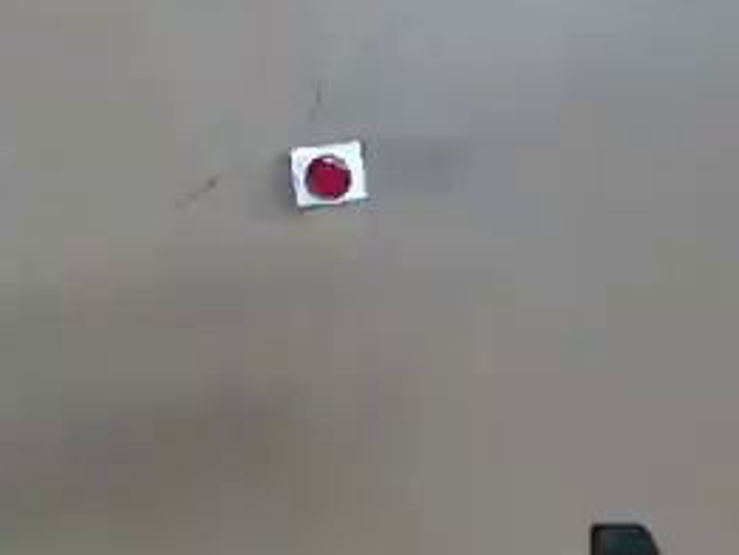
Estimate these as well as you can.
camera depth of point x=491, y=26 ... 60.9 cm
point x=632, y=69 depth ... 61.4 cm
point x=434, y=253 depth value ... 62.8 cm
depth at point x=528, y=479 ... 64.9 cm
range point x=448, y=468 to point x=236, y=41 ... 27.3 cm
depth reading for point x=236, y=41 ... 60.8 cm
point x=448, y=468 range from camera ... 64.7 cm
